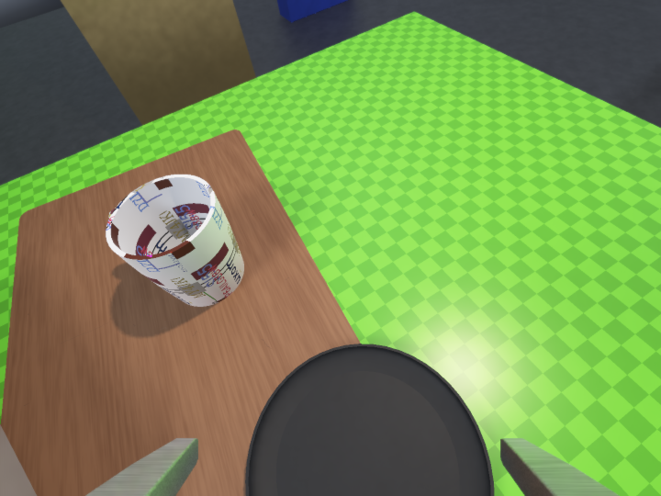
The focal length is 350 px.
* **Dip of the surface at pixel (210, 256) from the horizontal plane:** 86 degrees
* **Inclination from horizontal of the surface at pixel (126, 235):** 88 degrees
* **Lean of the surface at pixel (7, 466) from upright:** 0 degrees
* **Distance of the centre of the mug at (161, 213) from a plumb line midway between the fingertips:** 20.7 cm
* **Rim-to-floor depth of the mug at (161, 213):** 8.3 cm
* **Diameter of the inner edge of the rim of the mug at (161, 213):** 7.4 cm
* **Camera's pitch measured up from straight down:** 35 degrees
